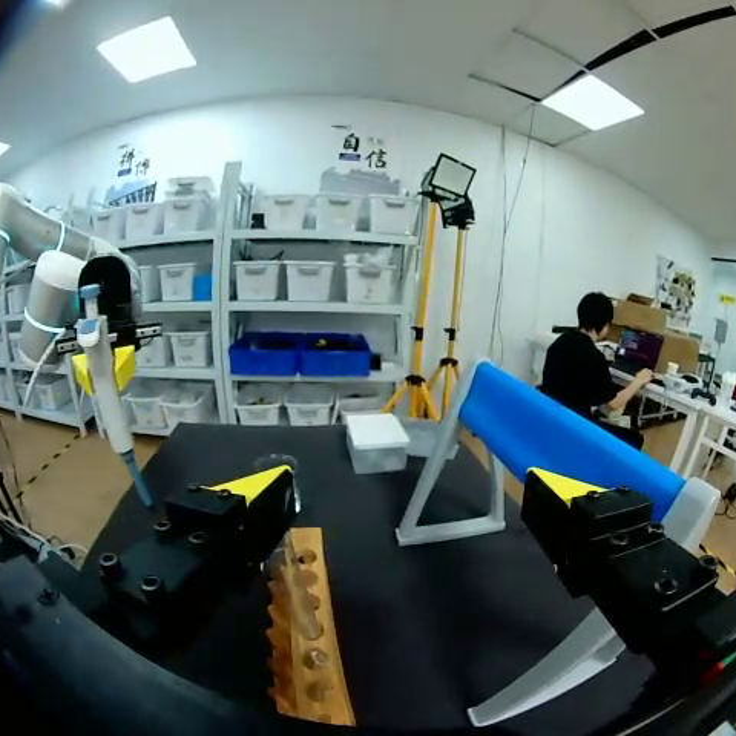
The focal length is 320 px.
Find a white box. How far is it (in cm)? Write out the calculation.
Position in the image: (376, 436)
Opposite edges: (348, 444), (408, 441)
Span in the image = √((408 − 348)² + (444 − 441)²) = 60 px
Actual span ≈ 10.9 cm
Depth = focal length × actual span ÷ span in the image = 320 × 10.9 ÷ 60 = 58.1 cm
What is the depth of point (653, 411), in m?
2.564
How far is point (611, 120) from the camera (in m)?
1.610
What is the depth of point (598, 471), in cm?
16.7
